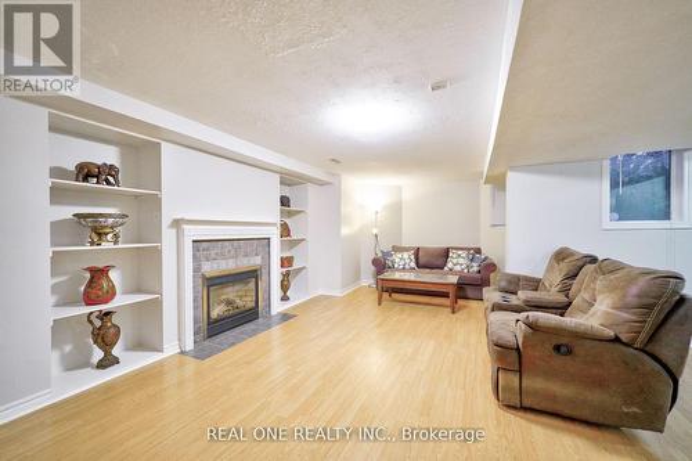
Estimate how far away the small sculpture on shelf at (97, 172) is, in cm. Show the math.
Edges: (74, 170), (120, 175)
Actual size ≈ 38.7 cm
Apparent size = sqrt((120 - 74)^2 + (175 - 170)^2) = 46 px
Focal length ≈ 260 px
Depth = focal length * actual size / apparent size = 260 * 38.7 / 46 = 218.7 cm
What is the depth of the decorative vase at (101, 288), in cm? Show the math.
Edges: (99, 265), (99, 305)
Actual size ≈ 33.0 cm
Apparent size = 305 - 265 = 40 px
Depth = focal length * actual size / apparent size = 260 * 33.0 / 40 = 214.5 cm
